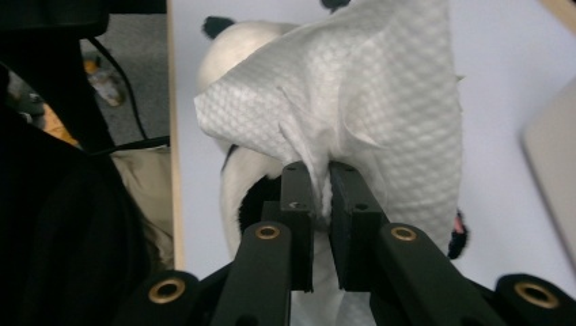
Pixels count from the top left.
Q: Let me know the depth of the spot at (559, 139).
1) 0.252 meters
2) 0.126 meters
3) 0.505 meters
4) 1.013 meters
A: 1) 0.252 meters
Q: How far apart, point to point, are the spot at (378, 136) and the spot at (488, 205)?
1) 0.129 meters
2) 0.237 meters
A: 2) 0.237 meters
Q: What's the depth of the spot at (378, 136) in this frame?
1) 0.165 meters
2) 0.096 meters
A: 2) 0.096 meters
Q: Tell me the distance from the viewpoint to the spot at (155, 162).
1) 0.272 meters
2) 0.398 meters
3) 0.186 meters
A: 2) 0.398 meters
